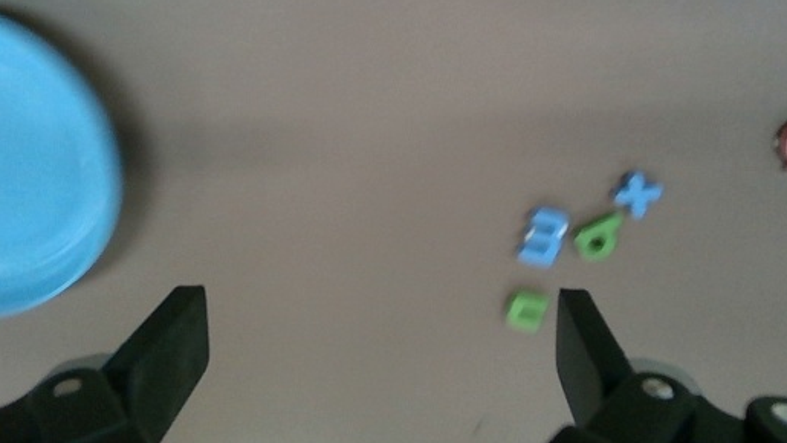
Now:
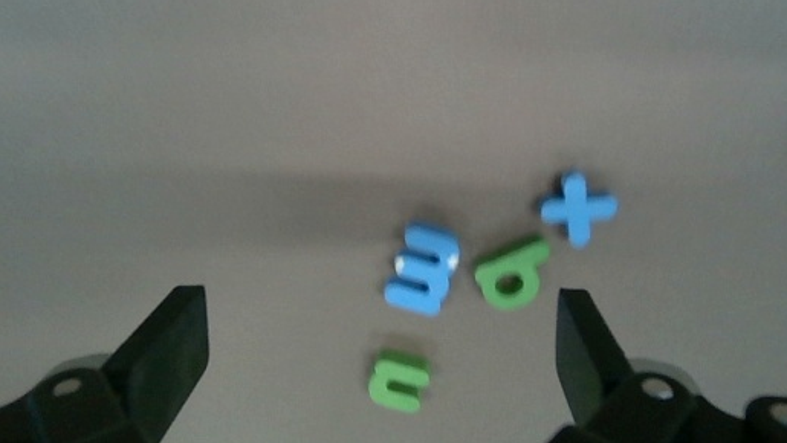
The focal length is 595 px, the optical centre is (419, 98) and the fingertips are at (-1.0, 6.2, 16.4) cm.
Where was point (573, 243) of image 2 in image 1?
[635, 217]
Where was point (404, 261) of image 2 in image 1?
[532, 233]
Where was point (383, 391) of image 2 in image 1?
[516, 317]
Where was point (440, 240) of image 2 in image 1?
[555, 218]
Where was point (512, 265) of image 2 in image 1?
[598, 231]
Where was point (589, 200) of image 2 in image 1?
[644, 189]
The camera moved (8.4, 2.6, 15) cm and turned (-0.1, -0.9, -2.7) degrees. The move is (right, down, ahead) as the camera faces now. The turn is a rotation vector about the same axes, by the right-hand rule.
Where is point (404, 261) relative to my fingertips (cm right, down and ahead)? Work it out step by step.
In image 1: (532, 233)
Lens distortion: small
Without the rotation = (532, 233) rotated by (0.1, 0.9, 2.7) degrees = (535, 238)
Shift in x = 535 − 404 = 131 px
Pixels from centre = 535 − 419 = 116 px
Depth = (focal length × move right − pixels from centre × move ahead) ÷ shift = (595 × 8.4 − 116 × 15) ÷ 131 = (4998 − 1740) ÷ 131 = 3258 ÷ 131 = 24.9 cm
Right of the camera = (x − centre x) × depth ÷ focal length = (404 − 419) × 24.9 ÷ 595 = -0.6 cm
Down from the camera = (y − centre y) × depth ÷ focal length = (261 − 98) × 24.9 ÷ 595 = 6.8 cm
Offset = (right, down, depth) − fingertips = (-0.6, 6.8, 24.9) − (-1.0, 6.2, 16.4) = (0.4, 0.6, 8.5) cm
Between the fingers? no
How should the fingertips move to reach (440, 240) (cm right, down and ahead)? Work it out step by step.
In image 1: (555, 218)
Lens distortion: small
Without the rotation = (555, 218) rotated by (0.1, 0.9, 2.7) degrees = (559, 224)
Shift in x = 559 − 440 = 119 px
Pixels from centre = 559 − 419 = 140 px
Depth = (focal length × move right − pixels from centre × move ahead) ÷ shift = (595 × 8.4 − 140 × 15) ÷ 119 = (4998 − 2100) ÷ 119 = 2898 ÷ 119 = 24.4 cm
Right of the camera = (x − centre x) × depth ÷ focal length = (440 − 419) × 24.4 ÷ 595 = 0.9 cm
Down from the camera = (y − centre y) × depth ÷ focal length = (240 − 98) × 24.4 ÷ 595 = 5.8 cm
Offset = (right, down, depth) − fingertips = (0.9, 5.8, 24.4) − (-1.0, 6.2, 16.4) = (1.9, -0.4, 8.0) cm
Between the fingers? no
